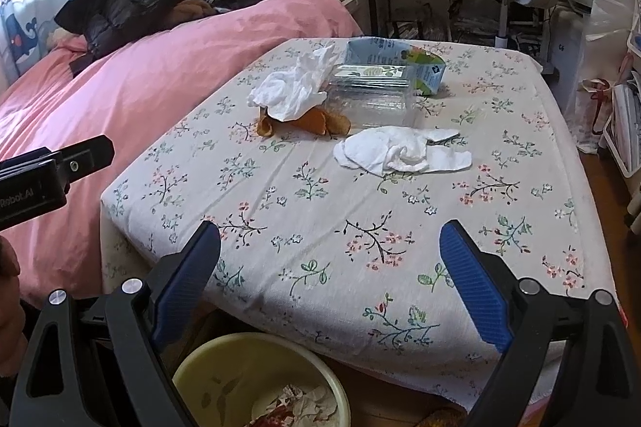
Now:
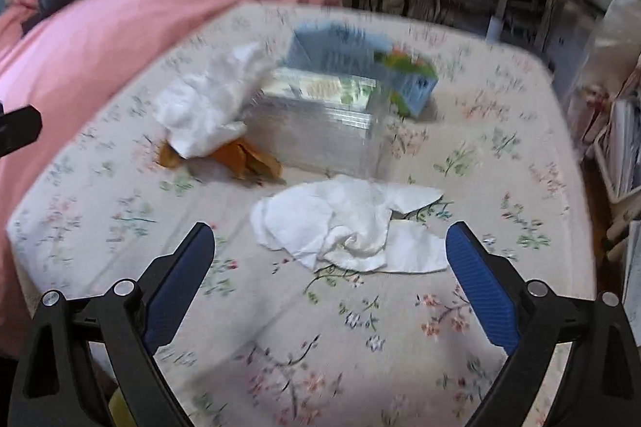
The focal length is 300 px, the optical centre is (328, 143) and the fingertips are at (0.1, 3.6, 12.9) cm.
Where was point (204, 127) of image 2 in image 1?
[298, 98]
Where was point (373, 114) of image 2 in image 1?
[407, 82]
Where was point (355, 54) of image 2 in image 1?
[389, 55]
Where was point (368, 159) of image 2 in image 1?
[407, 116]
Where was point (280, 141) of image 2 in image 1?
[346, 110]
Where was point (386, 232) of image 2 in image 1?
[425, 149]
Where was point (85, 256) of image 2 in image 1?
[197, 195]
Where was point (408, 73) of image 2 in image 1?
[426, 64]
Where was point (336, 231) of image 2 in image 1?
[393, 148]
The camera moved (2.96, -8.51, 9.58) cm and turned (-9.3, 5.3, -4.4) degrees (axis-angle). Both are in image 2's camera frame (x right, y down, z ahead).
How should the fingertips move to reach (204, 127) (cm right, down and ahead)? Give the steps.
In image 1: (298, 98)
Lens distortion: small
Corrected for the turn = (298, 98) rotated by (9.3, -5.3, 4.4) degrees = (274, 42)
Disparity in y = 42 - 127 = -85 px
Pixels from centre = 42 - 143 = -101 px
Depth = (focal length * move down - pixels from centre * move ahead) / disparity = (300 * (-8.51) - (-101) * 9.58) / (-85) = (-2553 - (-967.58)) / (-85) = -1585.42 / (-85) = 18.7 cm
Right of the camera ~ -8.2 cm
Down from the camera ~ -1.0 cm
Offset = (right, down, depth) - fingertips = (-8.2, -1.0, 18.7) - (0.1, 3.6, 12.9) = (-8.3, -4.6, 5.8) cm
Between the fingers? no
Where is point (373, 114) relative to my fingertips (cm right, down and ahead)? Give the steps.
In image 1: (407, 82)
Lens distortion: small
Corrected for the turn = (407, 82) rotated by (9.3, -5.3, 4.4) degrees = (387, 36)
Disparity in y = 36 - 114 = -78 px
Pixels from centre = 36 - 143 = -107 px
Depth = (focal length * move down - pixels from centre * move ahead) / disparity = (300 * (-8.51) - (-107) * 9.58) / (-78) = (-2553 - (-1025.06)) / (-78) = -1527.94 / (-78) = 19.6 cm
Right of the camera = (x - centre x) * depth / focal length = (373 - 328) * 19.6 / 300 = 2.9 cm
Down from the camera = (y - centre y) * depth / focal length = (114 - 143) * 19.6 / 300 = -1.9 cm
Offset = (right, down, depth) - fingertips = (2.9, -1.9, 19.6) - (0.1, 3.6, 12.9) = (2.8, -5.5, 6.7) cm
Between the fingers? no
